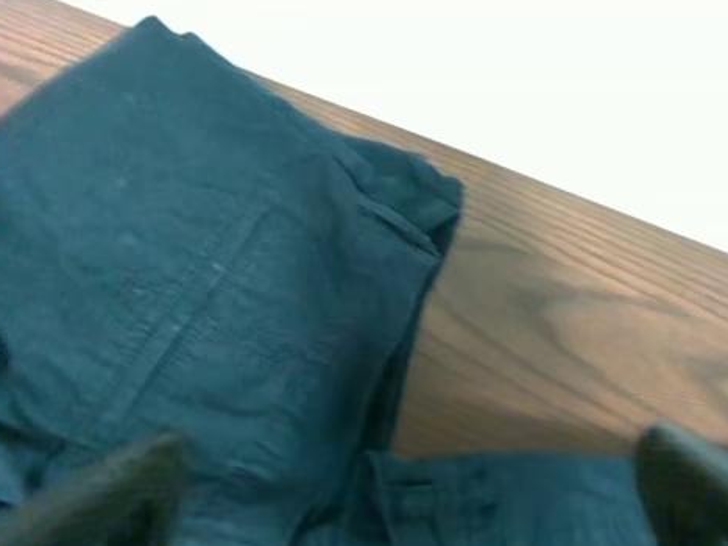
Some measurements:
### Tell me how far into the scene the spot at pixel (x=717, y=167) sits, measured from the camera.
Around 28.6 cm

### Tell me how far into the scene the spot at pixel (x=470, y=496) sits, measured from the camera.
Around 23.8 cm

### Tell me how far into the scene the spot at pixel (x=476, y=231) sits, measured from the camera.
Around 32.7 cm

